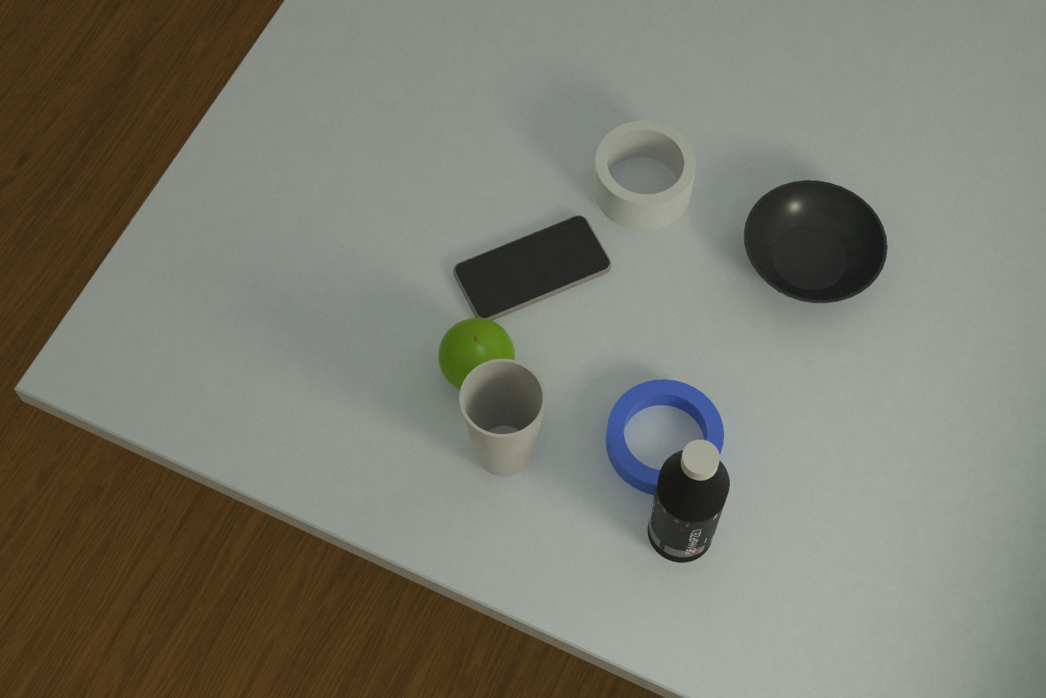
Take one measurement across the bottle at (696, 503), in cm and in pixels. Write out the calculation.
Real size ≈ 5.6 cm
Opposite edges: (655, 489), (720, 511)
Size in the image = √((720 - 655)² + (511 - 489)²) = 69 px
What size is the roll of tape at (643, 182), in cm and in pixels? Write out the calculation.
Real size ≈ 10.9 cm
Opposite edges: (638, 229), (650, 121)
Size in the image = √((650 - 638)² + (229 - 121)²) = 109 px
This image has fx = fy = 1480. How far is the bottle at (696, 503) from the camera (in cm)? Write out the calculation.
Distance from the camera = focal length · real size / size in the image = 1480 · 5.6 / 69 = 120.1 cm
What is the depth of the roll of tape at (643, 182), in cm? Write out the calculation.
Distance from the camera = focal length · real size / size in the image = 1480 · 10.9 / 109 = 148.0 cm
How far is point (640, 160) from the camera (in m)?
1.514
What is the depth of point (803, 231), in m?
1.471
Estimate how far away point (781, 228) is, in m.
1.470
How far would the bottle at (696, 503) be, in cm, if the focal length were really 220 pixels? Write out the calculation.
Distance from the camera = focal length · real size / size in the image = 220 · 5.6 / 69 = 17.9 cm
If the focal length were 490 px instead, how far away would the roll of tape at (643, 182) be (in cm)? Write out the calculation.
Distance from the camera = focal length · real size / size in the image = 490 · 10.9 / 109 = 49.0 cm
